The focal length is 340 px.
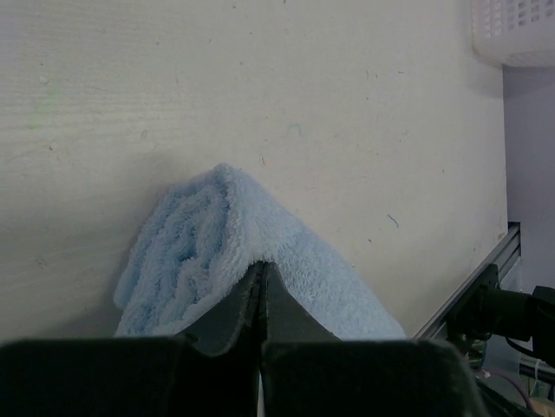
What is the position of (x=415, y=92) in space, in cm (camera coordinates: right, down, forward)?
(13.9, -12.4, 35.1)

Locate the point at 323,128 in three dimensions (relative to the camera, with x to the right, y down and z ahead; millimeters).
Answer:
(29, -60, 244)

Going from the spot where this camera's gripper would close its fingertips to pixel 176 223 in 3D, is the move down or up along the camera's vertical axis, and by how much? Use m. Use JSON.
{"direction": "up", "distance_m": 0.019}

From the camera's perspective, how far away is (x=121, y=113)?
0.480 feet

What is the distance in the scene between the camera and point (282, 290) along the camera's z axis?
0.359 feet

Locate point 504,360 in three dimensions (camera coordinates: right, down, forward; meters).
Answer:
(0.411, 0.277, 0.621)

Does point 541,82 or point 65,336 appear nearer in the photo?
point 65,336

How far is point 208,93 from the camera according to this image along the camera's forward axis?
0.177 meters

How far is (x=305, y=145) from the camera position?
231 mm

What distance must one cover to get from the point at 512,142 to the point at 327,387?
2.560ft

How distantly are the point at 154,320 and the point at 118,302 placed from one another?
2.0 centimetres

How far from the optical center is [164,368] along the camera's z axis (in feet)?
0.104

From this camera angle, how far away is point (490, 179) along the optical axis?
55.3 cm

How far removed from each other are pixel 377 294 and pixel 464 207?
24.7cm

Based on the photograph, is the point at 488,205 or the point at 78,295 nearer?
the point at 78,295

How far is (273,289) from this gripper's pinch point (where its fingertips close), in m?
0.039

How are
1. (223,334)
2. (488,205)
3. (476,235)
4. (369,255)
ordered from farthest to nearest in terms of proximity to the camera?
1. (488,205)
2. (476,235)
3. (369,255)
4. (223,334)

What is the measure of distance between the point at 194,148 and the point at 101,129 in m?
0.044

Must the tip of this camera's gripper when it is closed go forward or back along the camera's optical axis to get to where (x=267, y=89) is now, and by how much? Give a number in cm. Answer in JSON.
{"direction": "forward", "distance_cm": 5.8}

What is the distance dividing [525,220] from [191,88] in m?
0.744

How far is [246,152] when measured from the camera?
0.195 meters

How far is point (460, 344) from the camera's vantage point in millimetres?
429

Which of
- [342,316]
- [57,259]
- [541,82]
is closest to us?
[57,259]

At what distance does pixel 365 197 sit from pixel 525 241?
0.592 metres

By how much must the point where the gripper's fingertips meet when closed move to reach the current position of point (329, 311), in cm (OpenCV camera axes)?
(2.9, 2.0, 0.3)

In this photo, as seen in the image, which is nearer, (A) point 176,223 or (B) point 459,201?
(A) point 176,223

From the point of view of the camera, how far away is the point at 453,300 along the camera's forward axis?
435 mm
